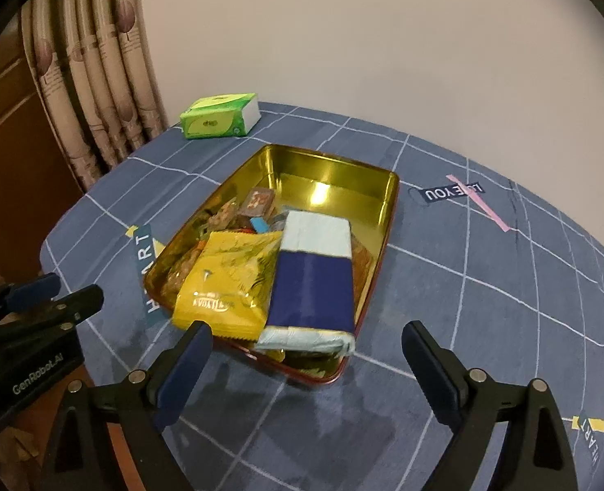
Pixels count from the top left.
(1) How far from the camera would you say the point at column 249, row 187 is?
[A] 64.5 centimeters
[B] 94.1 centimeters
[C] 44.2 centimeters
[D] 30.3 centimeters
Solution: D
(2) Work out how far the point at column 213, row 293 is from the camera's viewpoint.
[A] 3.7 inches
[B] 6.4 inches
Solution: B
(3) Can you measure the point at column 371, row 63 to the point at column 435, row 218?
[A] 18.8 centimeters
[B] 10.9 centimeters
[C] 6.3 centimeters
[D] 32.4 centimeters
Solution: D
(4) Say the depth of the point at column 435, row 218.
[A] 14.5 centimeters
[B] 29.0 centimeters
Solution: B
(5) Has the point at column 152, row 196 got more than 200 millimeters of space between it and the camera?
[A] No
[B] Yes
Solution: B
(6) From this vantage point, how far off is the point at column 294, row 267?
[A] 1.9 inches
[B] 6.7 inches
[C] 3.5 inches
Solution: B
